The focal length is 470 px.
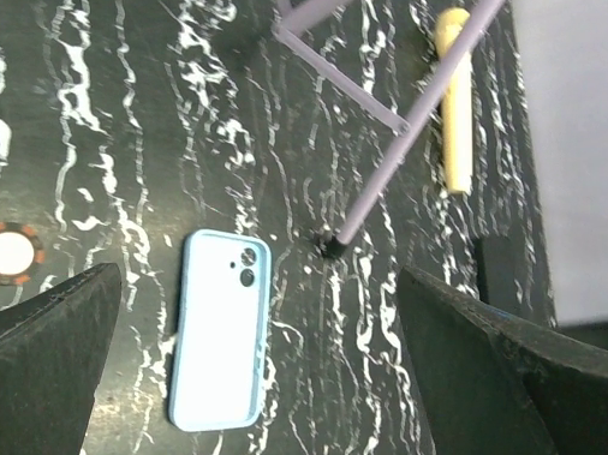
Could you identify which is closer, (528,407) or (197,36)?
(528,407)

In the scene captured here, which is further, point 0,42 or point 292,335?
point 292,335

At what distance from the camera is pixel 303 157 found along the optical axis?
45.5cm

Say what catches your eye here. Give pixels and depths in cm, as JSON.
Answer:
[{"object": "phone", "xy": [493, 271], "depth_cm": 64.5}]

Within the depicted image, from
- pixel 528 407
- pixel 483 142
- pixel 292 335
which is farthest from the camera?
pixel 483 142

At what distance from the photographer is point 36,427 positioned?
93 millimetres

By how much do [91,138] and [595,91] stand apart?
0.743 meters

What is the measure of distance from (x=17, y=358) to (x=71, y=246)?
9.73 inches

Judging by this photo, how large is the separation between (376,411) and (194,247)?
26.1 cm

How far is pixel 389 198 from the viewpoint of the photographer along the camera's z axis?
0.533m

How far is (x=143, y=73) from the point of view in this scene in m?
0.356

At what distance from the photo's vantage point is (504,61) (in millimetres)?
756

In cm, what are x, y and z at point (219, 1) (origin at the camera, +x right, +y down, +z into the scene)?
(-7.6, -20.2, 41.0)

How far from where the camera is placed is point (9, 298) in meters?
0.280

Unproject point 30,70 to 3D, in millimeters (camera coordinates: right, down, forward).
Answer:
(-186, -107, 301)

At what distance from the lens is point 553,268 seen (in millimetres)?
780

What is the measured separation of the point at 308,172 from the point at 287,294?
120 mm

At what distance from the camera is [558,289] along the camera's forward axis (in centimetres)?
78.0
